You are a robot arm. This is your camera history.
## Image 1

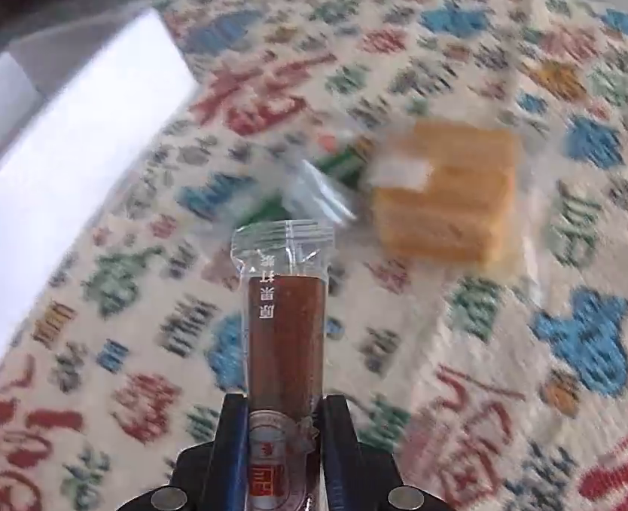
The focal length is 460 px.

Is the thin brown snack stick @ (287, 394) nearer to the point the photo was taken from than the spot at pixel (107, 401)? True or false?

True

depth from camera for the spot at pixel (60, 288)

The depth is 331 millimeters.

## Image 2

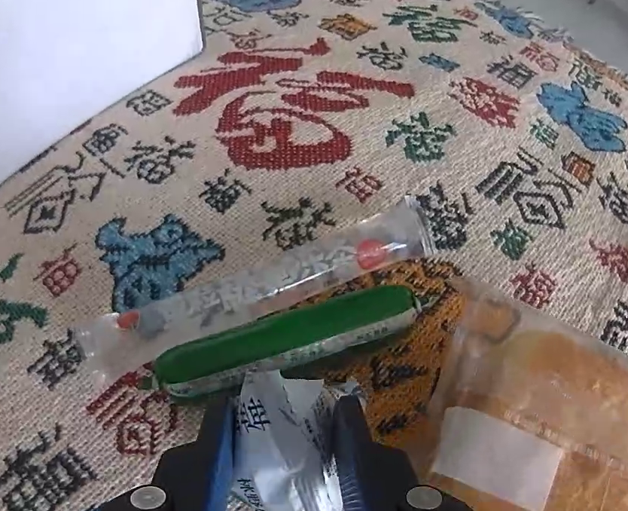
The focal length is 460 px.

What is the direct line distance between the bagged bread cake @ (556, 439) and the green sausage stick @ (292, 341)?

Best guess: 90 millimeters.

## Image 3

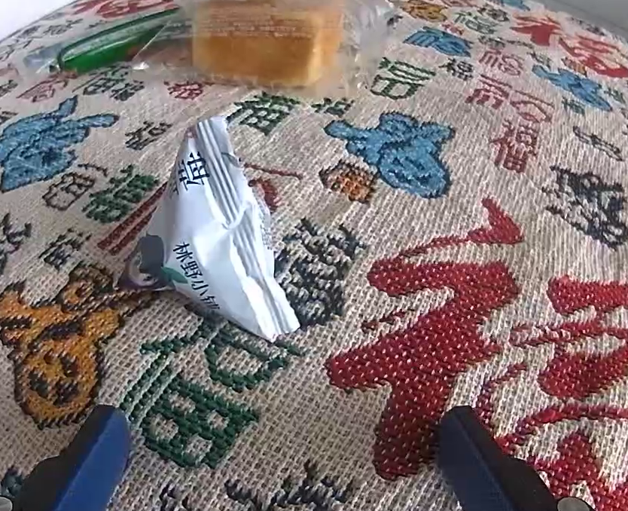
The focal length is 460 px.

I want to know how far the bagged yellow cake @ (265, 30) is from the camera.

The bagged yellow cake @ (265, 30) sits about 202 millimeters away.

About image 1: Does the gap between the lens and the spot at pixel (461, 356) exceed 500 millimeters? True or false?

False

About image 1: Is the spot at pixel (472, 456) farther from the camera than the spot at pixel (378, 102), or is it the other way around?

It's the spot at pixel (378, 102).

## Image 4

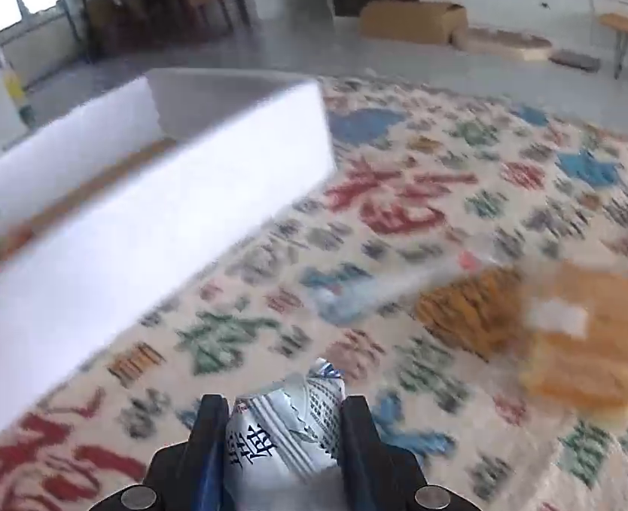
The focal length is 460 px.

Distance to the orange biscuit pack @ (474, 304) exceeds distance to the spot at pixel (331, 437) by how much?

Just about 205 millimeters.

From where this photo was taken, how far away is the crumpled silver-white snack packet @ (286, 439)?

The camera is 91 millimeters from the crumpled silver-white snack packet @ (286, 439).

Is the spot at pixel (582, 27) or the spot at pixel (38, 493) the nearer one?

The spot at pixel (38, 493), by the look of it.

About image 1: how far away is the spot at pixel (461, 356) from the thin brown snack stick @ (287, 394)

About 142 millimeters.

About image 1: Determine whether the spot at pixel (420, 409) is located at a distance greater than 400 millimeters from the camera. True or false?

False

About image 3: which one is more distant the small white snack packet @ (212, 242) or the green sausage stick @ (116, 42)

That would be the green sausage stick.

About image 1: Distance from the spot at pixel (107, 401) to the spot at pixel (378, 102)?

293 millimeters or so.

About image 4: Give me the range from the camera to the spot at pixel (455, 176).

Close to 421 millimeters.

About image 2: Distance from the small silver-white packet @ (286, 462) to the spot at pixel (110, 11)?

233 millimeters or so.

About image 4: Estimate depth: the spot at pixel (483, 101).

That's 554 millimeters.

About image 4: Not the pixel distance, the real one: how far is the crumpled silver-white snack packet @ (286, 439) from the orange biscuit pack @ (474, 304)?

They're about 237 millimeters apart.

